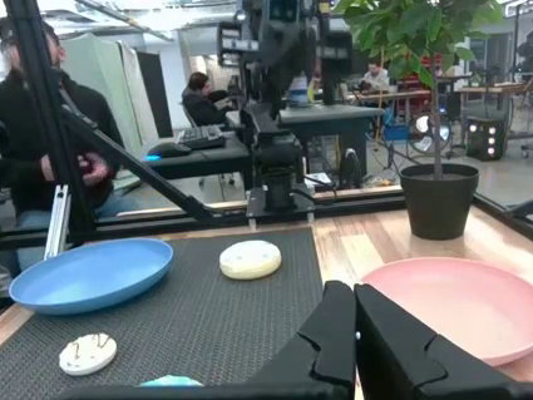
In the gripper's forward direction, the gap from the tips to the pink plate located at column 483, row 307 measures 27.6cm.
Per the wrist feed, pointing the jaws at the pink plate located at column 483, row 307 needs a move down.
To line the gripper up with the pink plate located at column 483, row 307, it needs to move 16.8cm right.
